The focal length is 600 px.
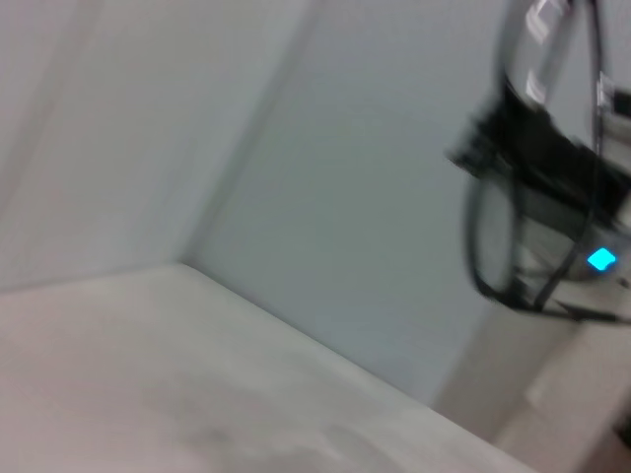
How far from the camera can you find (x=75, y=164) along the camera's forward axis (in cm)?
53.0

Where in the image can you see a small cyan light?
[601,260]

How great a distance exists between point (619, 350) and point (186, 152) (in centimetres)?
122.1

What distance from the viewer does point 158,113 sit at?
600mm

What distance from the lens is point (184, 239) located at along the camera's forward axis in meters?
0.820

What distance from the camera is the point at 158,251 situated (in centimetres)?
77.1

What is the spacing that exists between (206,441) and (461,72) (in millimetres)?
501

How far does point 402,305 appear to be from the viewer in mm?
752

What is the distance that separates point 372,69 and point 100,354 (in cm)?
45.8

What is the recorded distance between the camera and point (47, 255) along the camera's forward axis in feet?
1.858

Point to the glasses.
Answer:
(537, 197)

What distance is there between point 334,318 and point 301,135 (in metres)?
0.241

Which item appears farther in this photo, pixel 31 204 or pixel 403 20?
pixel 403 20

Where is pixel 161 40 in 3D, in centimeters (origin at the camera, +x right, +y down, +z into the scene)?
(-13.2, -17.8, 54.1)

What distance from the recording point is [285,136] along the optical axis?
774 mm

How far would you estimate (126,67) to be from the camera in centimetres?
51.8

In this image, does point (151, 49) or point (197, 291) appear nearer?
point (151, 49)

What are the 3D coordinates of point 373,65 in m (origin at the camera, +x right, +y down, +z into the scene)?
(0.078, -0.212, 0.736)
